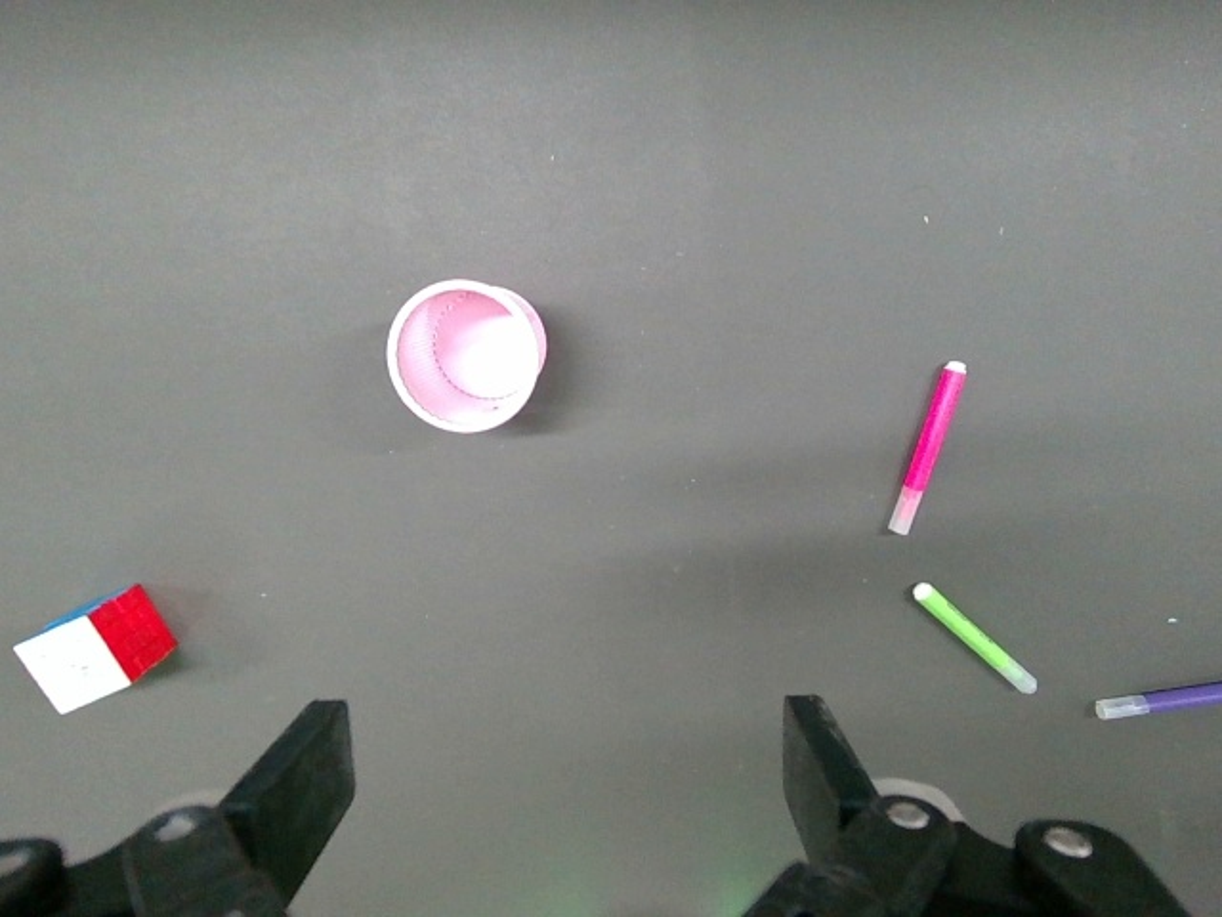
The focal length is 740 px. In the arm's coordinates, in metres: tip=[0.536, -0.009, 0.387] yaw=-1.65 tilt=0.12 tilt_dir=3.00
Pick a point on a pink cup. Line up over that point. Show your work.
Pink cup: at (468, 342)
Spot straight below the gripper: (606, 442)
Offset right in the picture ≈ -0.097 m
Offset up in the picture ≈ 0.076 m
Picture right, in the arm's axes = (cos(yaw), sin(yaw)) = (cos(-1.65), sin(-1.65)) = (-0.079, -0.997)
Picture up, in the arm's axes = (-sin(yaw), cos(yaw)) = (0.997, -0.079)
Move = offset right × picture right + offset up × picture up = -0.097 × (-0.079, -0.997) + 0.076 × (0.997, -0.079) = (0.083, 0.091) m
Target = tip + move = (0.536, -0.009) + (0.083, 0.091) = (0.619, 0.082) m
Length of the move = √(0.083² + 0.091²) = 0.123 m
Already lined up (within 0.02 m)? 0.123 ≥ 0.02, so no
